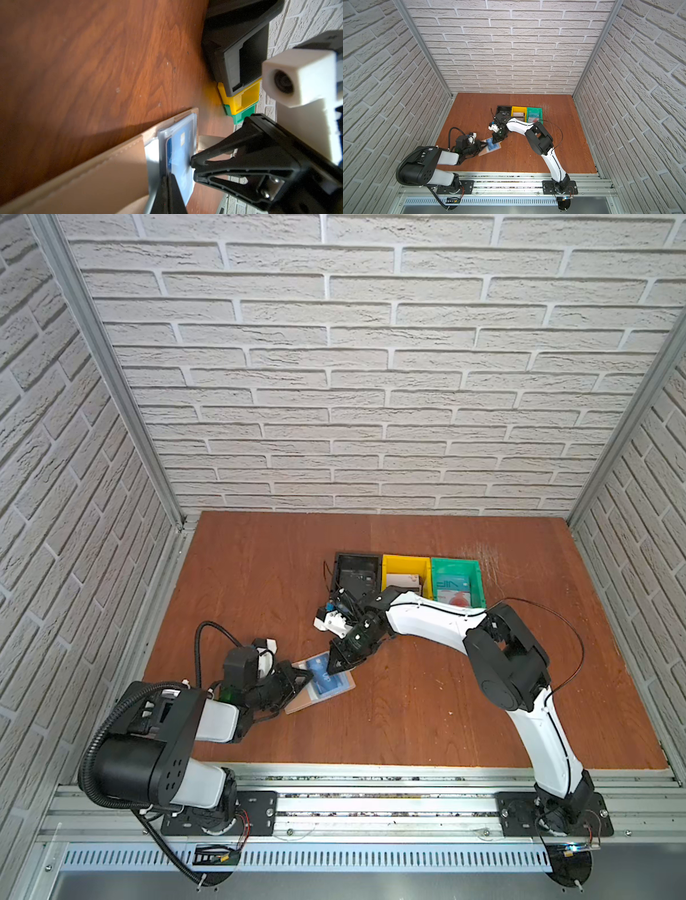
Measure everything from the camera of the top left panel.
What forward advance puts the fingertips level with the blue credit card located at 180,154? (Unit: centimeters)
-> 2.8 cm
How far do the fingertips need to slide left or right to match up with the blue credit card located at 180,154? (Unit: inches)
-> right by 0.6 in
